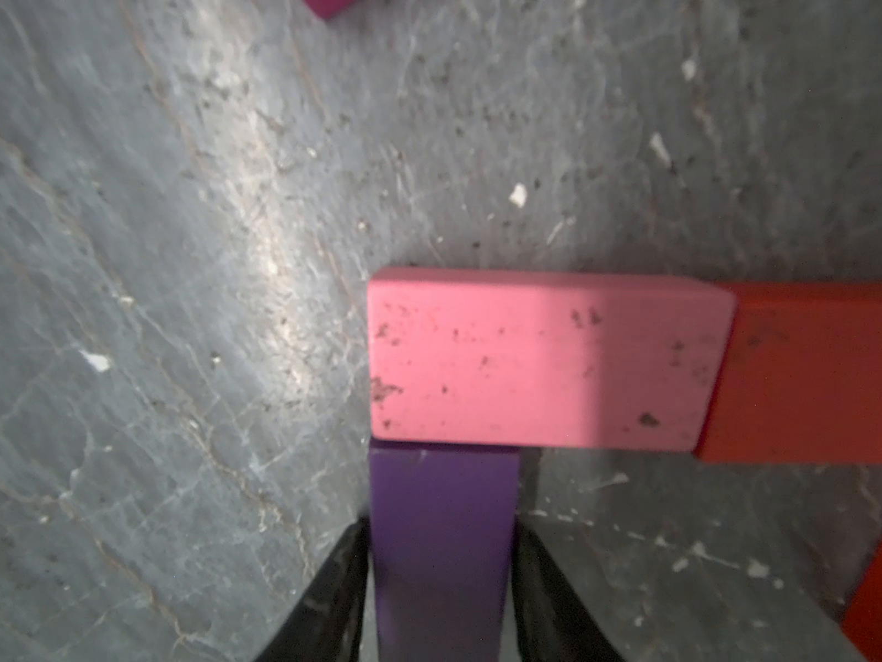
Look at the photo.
How far am I from the purple block at pixel (x=441, y=545), measured at the fingertips? Roughly is fine.
Answer: About 2 centimetres
To get the tool pointing straight at the speckled pink block at pixel (x=542, y=361), which way do I go and by how much? Roughly is fine.
Answer: Right: 2 centimetres / up: 5 centimetres
distance from camera to the speckled pink block at pixel (x=542, y=361)? Roughly is fine.
Answer: About 6 centimetres
